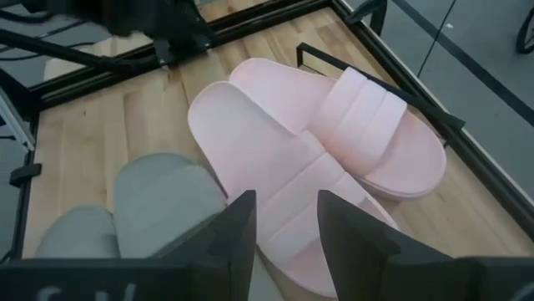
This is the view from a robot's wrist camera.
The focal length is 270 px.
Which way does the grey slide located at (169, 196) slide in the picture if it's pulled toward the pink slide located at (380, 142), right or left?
right
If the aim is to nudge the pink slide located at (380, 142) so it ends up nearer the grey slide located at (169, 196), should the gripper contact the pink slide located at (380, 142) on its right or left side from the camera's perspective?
right
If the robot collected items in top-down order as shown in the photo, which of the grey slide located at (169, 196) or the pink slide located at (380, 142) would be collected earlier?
the pink slide
